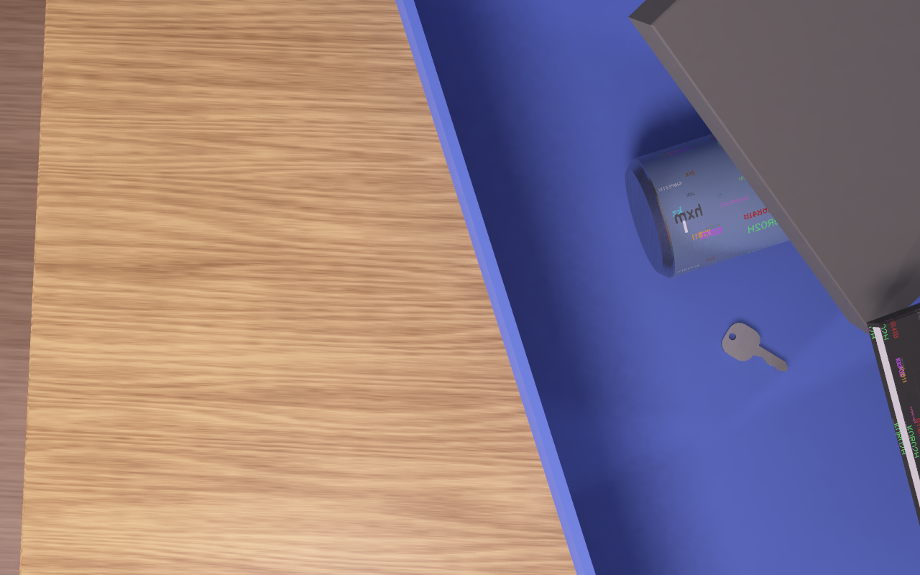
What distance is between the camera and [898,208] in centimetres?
54.2

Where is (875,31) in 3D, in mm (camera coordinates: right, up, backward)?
(187, 115, -500)

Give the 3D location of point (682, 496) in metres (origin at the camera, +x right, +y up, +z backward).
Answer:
(0.124, -0.116, -0.620)

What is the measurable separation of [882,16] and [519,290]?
23.4 centimetres

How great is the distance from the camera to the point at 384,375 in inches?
24.56

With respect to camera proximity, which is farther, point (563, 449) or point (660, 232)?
point (563, 449)

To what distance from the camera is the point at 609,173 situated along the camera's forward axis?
623 millimetres

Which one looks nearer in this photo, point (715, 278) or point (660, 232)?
point (660, 232)

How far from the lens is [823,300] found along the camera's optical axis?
0.622 meters

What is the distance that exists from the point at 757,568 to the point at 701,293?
0.156 meters

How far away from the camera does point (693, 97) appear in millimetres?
497

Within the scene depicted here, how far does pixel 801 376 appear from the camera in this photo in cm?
62.1

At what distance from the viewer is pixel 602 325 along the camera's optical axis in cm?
62.1

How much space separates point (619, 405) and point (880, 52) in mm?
231

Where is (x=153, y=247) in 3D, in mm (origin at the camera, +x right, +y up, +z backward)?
(-172, 22, -625)

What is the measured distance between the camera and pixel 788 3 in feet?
1.577

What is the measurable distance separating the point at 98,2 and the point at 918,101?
0.438m

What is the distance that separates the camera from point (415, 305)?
62.5 centimetres

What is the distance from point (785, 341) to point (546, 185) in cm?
16.0

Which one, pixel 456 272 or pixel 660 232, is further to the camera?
pixel 456 272

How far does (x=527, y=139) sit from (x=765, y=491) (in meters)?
0.237
